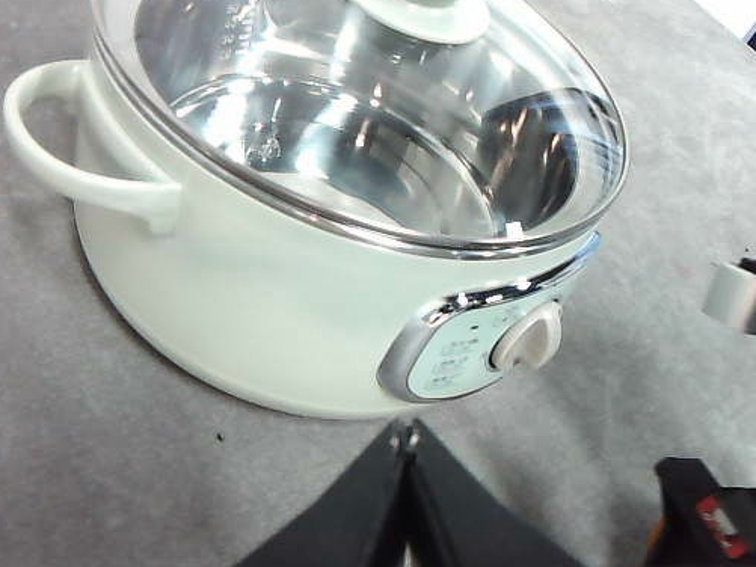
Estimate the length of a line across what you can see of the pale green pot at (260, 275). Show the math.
True size ≈ 22.9 cm
Opposite edges: (36, 180), (623, 180)
Size in pixels = 623 - 36 = 587 px
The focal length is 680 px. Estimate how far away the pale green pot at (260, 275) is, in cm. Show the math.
Depth = focal length · true size / size in pixels = 680 · 22.9 / 587 = 26.5 cm
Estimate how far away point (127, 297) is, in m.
0.294
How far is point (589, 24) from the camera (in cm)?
76.9
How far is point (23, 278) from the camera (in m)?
0.334
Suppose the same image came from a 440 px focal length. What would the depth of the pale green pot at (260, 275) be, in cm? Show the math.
Depth = focal length · true size / size in pixels = 440 · 22.9 / 587 = 17.2 cm
